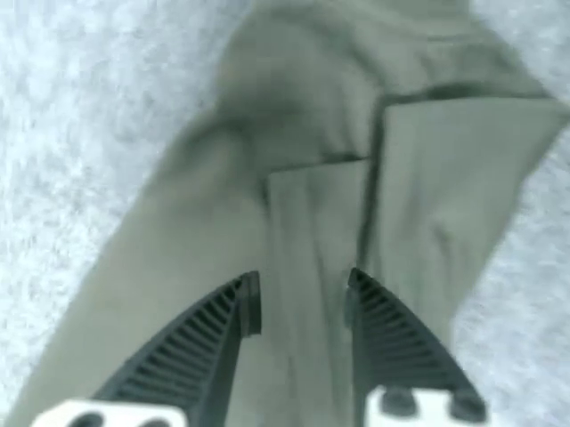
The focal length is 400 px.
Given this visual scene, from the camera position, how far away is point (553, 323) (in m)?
0.17

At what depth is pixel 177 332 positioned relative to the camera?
100mm

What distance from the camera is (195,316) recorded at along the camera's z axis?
0.351 ft

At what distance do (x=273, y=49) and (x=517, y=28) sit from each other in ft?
0.33

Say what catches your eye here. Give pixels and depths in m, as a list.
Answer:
- shirt [312, 133]: 0.167 m

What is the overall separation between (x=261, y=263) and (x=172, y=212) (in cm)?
4.9

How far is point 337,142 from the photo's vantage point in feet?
0.54

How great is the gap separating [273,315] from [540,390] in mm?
120

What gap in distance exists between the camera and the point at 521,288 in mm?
171

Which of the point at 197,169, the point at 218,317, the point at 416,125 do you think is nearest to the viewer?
the point at 218,317

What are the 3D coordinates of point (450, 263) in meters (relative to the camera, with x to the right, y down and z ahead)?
(0.068, 0.020, 0.165)

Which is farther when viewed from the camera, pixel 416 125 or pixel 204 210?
pixel 204 210

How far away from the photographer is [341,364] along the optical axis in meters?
0.19

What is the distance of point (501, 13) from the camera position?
0.16 metres

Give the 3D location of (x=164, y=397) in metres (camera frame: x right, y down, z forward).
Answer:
(-0.024, 0.037, 0.081)

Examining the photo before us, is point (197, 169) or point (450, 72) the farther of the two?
point (197, 169)

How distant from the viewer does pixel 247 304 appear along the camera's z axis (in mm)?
120

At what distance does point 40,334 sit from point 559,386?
246 mm
